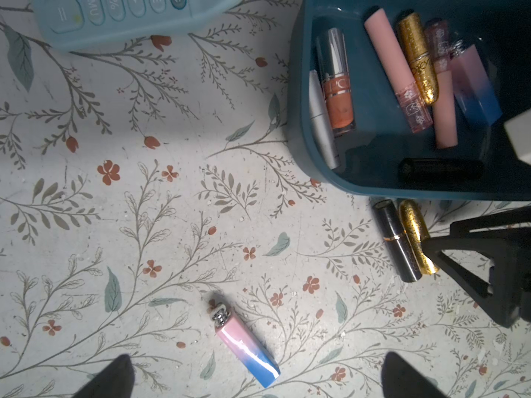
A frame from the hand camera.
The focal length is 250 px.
I need the width of the pink-and-blue lipstick seen at [245, 348]. Give it in metres. Roughly is fine. 0.02
How long is the pink-and-blue lipstick seen at [245, 348] please in metres? Roughly is fine. 0.08
Which is closer to the camera if you compare the pale blue calculator and the gold glitter lipstick seen at [416, 237]? pale blue calculator
In this picture, how far from the camera is the pink-and-blue lipstick seen at [245, 348] in metres? Roughly is fine. 0.21
what's the real distance the pale blue calculator seen at [130, 20] to the gold glitter lipstick seen at [416, 237]
Give it in metres. Roughly is fine. 0.28
